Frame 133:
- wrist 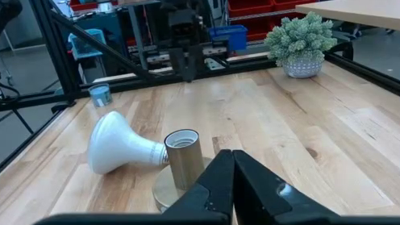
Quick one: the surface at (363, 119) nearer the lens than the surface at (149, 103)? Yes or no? Yes.
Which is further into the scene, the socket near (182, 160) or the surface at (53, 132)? For the socket near (182, 160) versus the surface at (53, 132), the deeper object is the surface at (53, 132).
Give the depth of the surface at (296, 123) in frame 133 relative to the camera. In camera coordinates, the surface at (296, 123) in frame 133 has a depth of 17.0 in.
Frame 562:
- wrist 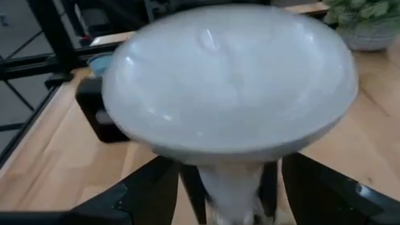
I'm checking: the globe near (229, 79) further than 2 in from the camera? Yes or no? Yes.
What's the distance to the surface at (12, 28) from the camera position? From the lens, the surface at (12, 28) is about 131.2 in away.
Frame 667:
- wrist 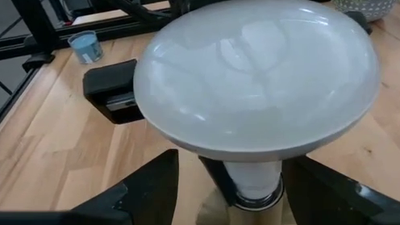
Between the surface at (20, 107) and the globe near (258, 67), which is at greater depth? Out of the surface at (20, 107) and the globe near (258, 67), the one further from the camera is the surface at (20, 107).
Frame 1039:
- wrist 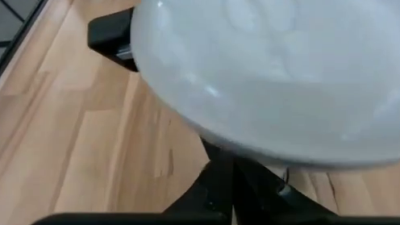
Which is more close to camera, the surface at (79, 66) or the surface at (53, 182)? Of the surface at (79, 66) and the surface at (53, 182), the one in front from the camera's view is the surface at (53, 182).
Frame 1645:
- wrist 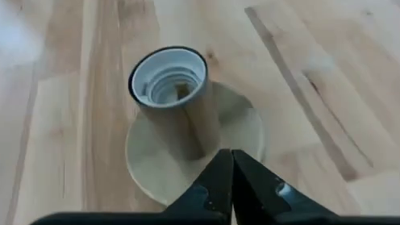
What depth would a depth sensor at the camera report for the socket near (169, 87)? The depth of the socket near (169, 87) is 5.1 in.
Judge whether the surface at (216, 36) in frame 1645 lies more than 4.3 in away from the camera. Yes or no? Yes.
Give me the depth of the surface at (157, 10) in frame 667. The depth of the surface at (157, 10) in frame 667 is 22.4 in.
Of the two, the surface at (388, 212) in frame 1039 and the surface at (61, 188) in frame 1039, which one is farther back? Comparing the surface at (61, 188) in frame 1039 and the surface at (388, 212) in frame 1039, the more distant object is the surface at (61, 188) in frame 1039.
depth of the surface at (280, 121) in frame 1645 The distance between the lens and the surface at (280, 121) in frame 1645 is 7.4 in.
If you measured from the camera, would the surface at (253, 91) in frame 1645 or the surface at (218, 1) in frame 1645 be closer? Between the surface at (253, 91) in frame 1645 and the surface at (218, 1) in frame 1645, the one closer to the camera is the surface at (253, 91) in frame 1645.
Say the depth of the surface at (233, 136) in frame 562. The camera is separated from the surface at (233, 136) in frame 562 by 2.9 in.
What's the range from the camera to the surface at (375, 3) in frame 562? Measured from the camera, the surface at (375, 3) in frame 562 is 15.1 in away.
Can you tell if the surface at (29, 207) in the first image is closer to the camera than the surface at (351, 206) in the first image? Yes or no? No.
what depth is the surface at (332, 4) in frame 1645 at The surface at (332, 4) in frame 1645 appears at a camera distance of 9.8 in.
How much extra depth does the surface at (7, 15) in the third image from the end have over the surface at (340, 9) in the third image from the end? Along the optical axis, the surface at (7, 15) in the third image from the end is offset behind the surface at (340, 9) in the third image from the end by 105.3 in.
